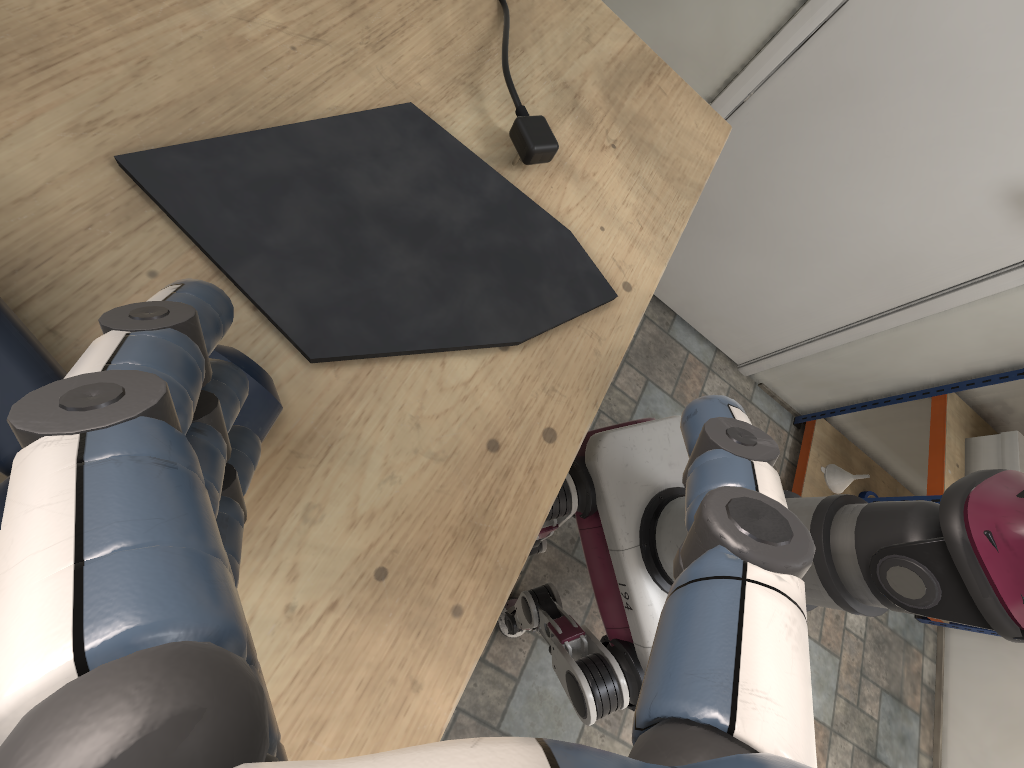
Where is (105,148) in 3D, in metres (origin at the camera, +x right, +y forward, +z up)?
(-0.279, 0.298, 0.161)

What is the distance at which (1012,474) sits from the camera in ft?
1.442

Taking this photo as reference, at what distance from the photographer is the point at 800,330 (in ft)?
5.091

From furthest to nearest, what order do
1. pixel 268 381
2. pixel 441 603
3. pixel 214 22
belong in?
1. pixel 214 22
2. pixel 441 603
3. pixel 268 381

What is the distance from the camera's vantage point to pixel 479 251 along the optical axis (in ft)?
1.259

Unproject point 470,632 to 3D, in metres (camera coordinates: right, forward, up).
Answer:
(-0.029, 0.305, -0.174)

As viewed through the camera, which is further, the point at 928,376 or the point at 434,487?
the point at 928,376

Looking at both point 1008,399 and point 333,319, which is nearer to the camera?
point 333,319

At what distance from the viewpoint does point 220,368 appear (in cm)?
11.9

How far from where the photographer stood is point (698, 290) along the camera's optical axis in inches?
64.03

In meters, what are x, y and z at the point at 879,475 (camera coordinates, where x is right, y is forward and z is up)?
(1.562, 1.850, -0.389)

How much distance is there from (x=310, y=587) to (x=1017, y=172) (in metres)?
1.549

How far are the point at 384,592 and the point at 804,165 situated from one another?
141.0cm

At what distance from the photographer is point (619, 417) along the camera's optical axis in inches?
59.99

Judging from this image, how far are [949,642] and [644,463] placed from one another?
6.888 feet

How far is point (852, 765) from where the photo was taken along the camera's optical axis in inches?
59.39

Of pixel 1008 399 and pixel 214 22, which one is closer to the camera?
pixel 214 22

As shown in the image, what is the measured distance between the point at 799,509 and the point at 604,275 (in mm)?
416

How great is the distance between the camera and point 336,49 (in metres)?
0.395

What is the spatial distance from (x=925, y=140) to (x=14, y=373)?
1.529m

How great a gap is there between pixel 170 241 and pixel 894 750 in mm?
2545

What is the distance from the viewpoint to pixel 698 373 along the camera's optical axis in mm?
1735

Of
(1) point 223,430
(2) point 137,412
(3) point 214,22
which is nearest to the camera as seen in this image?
(2) point 137,412
